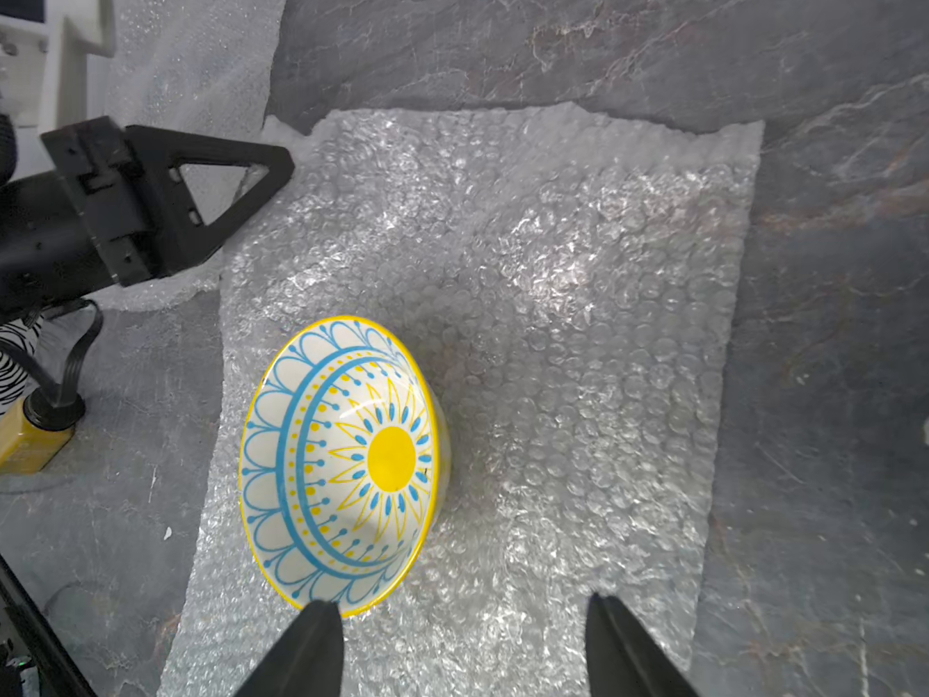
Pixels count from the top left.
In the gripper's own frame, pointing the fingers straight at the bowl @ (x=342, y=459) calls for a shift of 2.6 inches to the left and 2.8 inches down.
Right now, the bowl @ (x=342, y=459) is 6.6 inches from the gripper tips.
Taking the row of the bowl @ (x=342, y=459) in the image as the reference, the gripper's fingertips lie below it.
